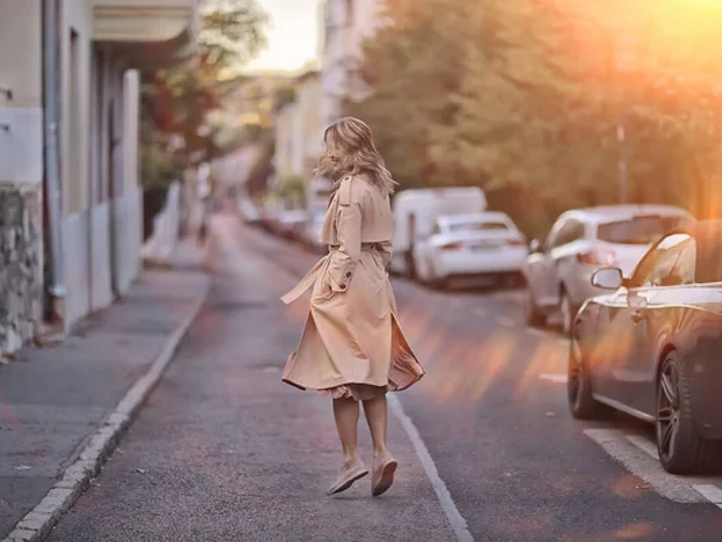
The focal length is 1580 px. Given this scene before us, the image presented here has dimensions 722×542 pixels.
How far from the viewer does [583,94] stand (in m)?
23.9

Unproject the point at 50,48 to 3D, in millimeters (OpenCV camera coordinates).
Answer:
(-3416, -2454, 17401)

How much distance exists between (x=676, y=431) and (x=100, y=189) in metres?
18.1

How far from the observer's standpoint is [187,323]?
21.1 metres

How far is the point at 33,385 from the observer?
12922 mm

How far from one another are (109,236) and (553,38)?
8.30 meters

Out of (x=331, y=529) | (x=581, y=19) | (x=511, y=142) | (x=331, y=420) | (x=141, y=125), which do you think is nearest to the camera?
(x=331, y=529)

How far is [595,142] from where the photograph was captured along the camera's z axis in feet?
85.3

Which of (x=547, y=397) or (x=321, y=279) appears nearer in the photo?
(x=321, y=279)

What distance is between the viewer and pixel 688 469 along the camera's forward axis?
8.64 metres

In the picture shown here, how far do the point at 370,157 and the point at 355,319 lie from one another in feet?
2.73

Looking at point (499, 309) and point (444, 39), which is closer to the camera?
point (499, 309)

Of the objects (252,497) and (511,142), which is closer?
(252,497)

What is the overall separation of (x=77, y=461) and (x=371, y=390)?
6.29 ft

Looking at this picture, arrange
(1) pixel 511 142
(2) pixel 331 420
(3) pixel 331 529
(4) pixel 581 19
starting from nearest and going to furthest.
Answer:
(3) pixel 331 529 < (2) pixel 331 420 < (4) pixel 581 19 < (1) pixel 511 142

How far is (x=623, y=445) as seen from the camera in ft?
32.9

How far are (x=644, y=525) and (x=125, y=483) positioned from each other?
2966mm

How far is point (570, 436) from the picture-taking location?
1050 cm

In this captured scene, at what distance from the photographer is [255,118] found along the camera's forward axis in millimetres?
55761

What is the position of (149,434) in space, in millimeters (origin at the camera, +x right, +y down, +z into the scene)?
(-1439, 1112, 10762)

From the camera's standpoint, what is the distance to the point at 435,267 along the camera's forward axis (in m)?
30.7

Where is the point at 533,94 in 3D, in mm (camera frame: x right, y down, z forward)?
(2800, -2877, 25695)

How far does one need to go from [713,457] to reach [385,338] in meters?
1.99
